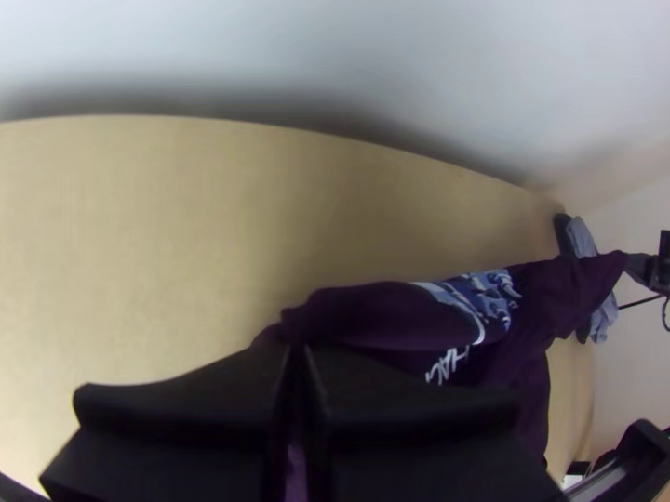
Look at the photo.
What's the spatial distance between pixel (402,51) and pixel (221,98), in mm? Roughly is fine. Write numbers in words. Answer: two hundred twenty-four millimetres
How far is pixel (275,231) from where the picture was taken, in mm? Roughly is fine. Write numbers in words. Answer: two hundred eighteen millimetres
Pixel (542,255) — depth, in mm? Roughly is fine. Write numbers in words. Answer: five hundred five millimetres
